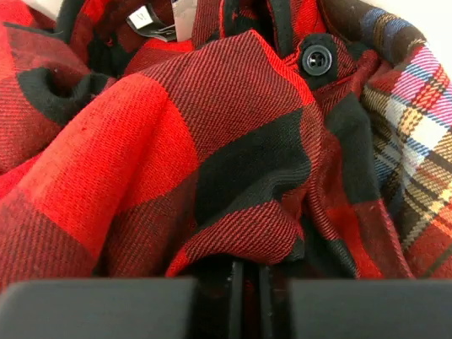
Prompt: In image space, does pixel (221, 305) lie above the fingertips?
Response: no

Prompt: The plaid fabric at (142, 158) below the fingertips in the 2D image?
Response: no

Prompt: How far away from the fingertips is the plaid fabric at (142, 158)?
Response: 0.070 m

